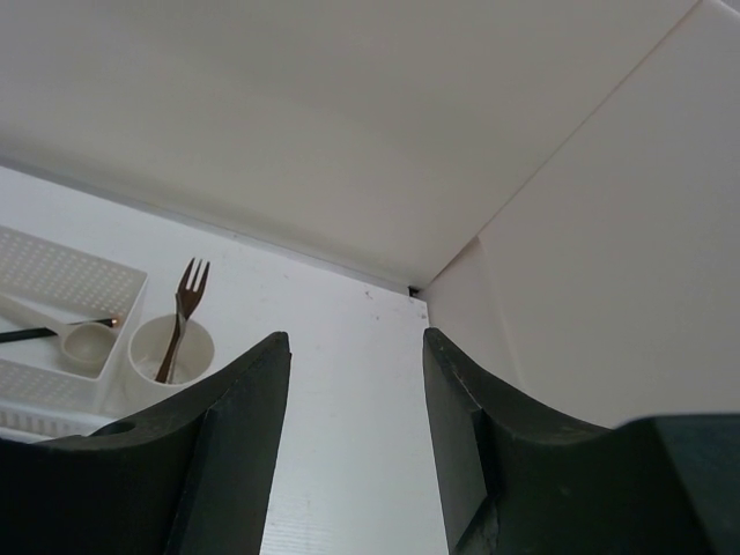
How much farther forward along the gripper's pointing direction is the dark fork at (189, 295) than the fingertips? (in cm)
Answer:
19.1 centimeters
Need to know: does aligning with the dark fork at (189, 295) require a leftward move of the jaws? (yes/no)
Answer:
Yes
